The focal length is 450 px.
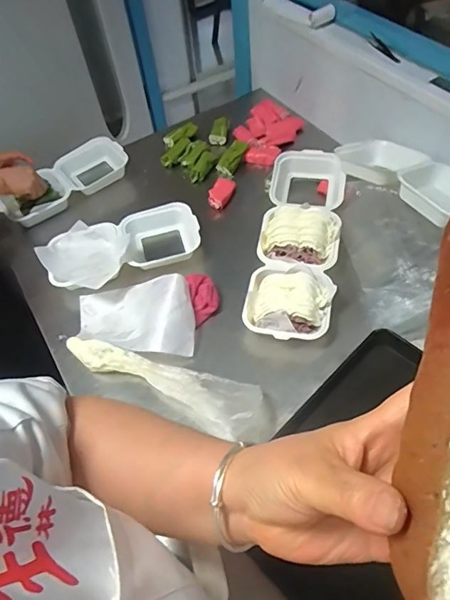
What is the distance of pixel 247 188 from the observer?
0.942 meters

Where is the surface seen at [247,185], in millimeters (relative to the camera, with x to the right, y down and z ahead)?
(47, -239, 948)

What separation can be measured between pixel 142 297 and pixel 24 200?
32.7cm

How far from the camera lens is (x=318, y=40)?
956 millimetres

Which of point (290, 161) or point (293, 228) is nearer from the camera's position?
point (293, 228)

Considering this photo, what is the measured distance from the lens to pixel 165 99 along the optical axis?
5.850ft

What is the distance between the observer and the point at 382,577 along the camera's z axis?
638mm

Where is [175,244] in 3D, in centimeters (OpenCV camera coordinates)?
(-9.4, -10.5, 86.4)

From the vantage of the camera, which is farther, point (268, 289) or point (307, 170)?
point (307, 170)

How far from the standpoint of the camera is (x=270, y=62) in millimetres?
1040

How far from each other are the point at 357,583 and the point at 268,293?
44.5 cm

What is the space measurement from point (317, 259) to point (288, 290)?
0.097m

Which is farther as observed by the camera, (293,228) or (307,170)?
(307,170)

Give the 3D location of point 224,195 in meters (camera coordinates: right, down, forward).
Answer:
(-0.001, -0.215, 0.937)

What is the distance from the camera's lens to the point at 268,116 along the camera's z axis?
1.030 metres

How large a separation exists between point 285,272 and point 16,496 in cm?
62.6

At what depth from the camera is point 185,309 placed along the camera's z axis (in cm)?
77.8

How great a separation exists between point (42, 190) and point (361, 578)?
0.863m

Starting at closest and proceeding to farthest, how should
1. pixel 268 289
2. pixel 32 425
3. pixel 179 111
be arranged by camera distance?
pixel 32 425 < pixel 268 289 < pixel 179 111

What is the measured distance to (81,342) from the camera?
0.770 metres

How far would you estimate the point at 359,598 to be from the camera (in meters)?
0.642

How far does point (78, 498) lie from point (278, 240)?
63.1 cm

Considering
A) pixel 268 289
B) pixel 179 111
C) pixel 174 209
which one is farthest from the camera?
pixel 179 111
